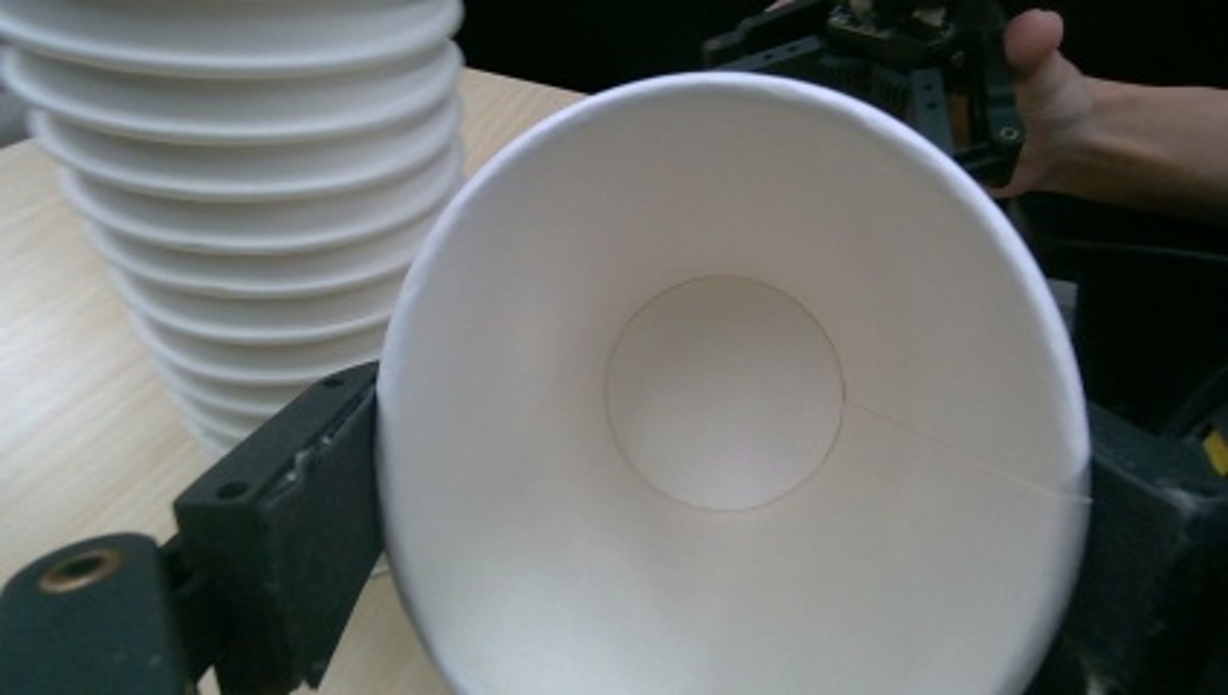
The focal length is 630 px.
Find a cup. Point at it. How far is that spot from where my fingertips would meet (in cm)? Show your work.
Where the fingertips would meet: at (667, 389), depth ≈ 11.4 cm
Cup: at (725, 392), depth ≈ 11.1 cm
Forward = object depth − fingertip depth = 11.1 − 11.4 = -0.3 cm
Right of the fingertips ≈ 1.0 cm
Down from the fingertips ≈ 0.0 cm
Distance = √(forward² + right² + down²) = √((-0.3)² + 1.0² + 0.0²) = 1.0 cm
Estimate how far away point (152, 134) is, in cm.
11.1
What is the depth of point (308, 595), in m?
0.068
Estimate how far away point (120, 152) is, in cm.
11.8
